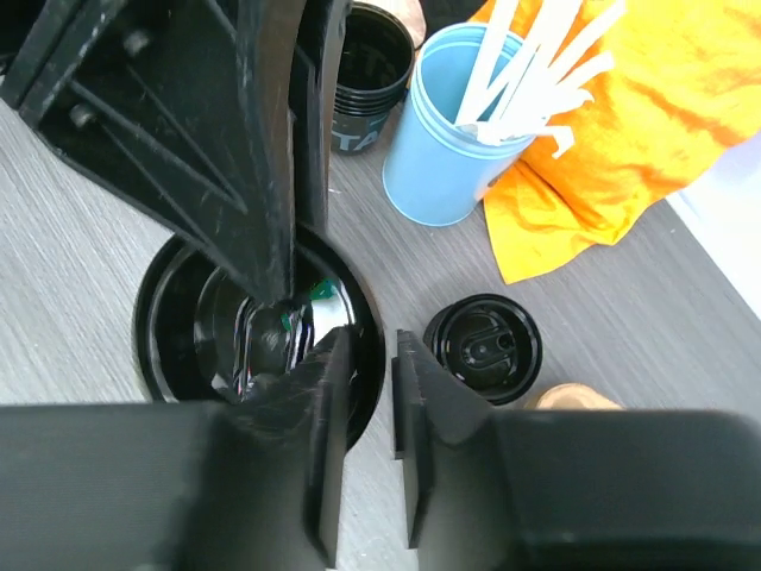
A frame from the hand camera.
Q: Nudging the lid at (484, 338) sideways with fingers on its right side in the camera's view: away from the gripper or toward the gripper?
A: Toward the gripper.
Q: Of the gripper's left or right sides in the wrist camera view, which one lacks the blue cup?
A: Left.
